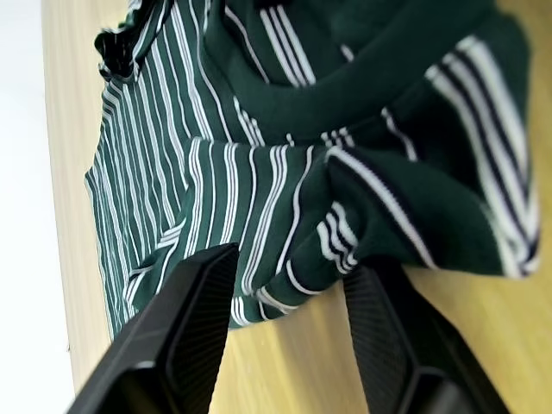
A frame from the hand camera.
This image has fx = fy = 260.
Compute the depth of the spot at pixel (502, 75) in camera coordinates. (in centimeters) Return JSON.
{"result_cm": 6.3}

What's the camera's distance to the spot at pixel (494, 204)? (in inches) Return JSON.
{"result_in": 2.5}

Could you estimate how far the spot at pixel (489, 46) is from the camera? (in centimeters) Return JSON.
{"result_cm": 6.3}

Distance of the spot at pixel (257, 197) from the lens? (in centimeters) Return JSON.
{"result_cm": 11.5}

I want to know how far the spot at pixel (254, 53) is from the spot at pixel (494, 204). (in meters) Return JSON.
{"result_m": 0.112}

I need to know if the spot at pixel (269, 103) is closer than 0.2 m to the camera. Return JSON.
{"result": true}

